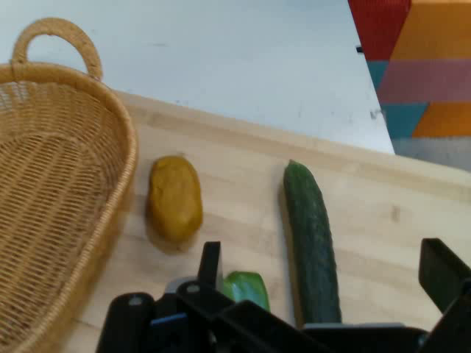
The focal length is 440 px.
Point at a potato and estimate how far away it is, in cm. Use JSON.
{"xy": [175, 198], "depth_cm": 43.0}
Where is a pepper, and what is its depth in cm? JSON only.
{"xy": [246, 288], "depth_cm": 40.6}
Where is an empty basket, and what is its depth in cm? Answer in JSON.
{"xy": [58, 205], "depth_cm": 47.8}
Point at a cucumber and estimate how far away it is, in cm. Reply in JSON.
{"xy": [313, 254], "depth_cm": 42.1}
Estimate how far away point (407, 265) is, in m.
0.46
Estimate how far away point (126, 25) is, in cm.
69.0
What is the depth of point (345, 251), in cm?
46.4
